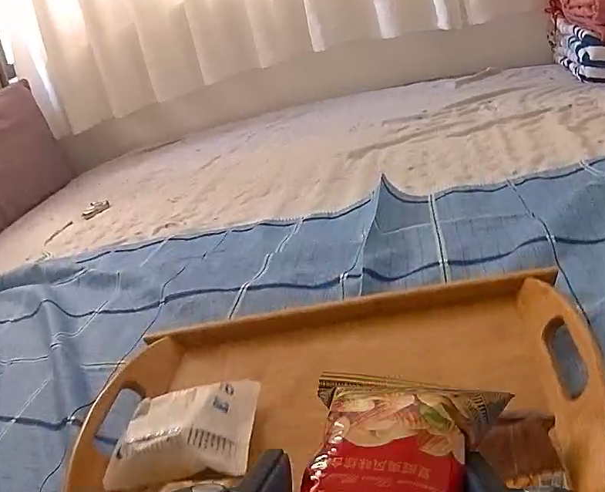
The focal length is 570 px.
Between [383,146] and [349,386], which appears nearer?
[349,386]

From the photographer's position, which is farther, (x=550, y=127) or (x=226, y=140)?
(x=226, y=140)

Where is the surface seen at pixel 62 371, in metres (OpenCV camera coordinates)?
(-0.241, 0.116, 0.528)

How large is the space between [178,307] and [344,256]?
184 millimetres

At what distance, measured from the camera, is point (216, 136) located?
157.9 cm

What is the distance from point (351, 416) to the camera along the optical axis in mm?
136

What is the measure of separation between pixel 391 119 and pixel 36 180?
108.6 cm

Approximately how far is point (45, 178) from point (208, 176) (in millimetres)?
788

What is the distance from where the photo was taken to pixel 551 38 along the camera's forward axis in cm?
140.5

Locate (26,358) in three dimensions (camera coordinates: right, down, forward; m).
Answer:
(-0.329, 0.121, 0.615)

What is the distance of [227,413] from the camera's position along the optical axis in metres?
0.374

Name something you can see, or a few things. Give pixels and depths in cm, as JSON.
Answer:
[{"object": "oval wooden tray", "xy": [536, 310], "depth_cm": 40.5}, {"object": "white packet", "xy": [185, 434], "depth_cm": 35.1}]

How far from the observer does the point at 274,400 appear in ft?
1.355

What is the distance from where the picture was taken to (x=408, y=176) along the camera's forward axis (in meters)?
0.823

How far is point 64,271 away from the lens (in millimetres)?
835

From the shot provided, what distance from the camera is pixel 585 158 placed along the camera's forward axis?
2.343 feet

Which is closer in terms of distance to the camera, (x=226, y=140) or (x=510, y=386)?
(x=510, y=386)

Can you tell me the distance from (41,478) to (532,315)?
408mm
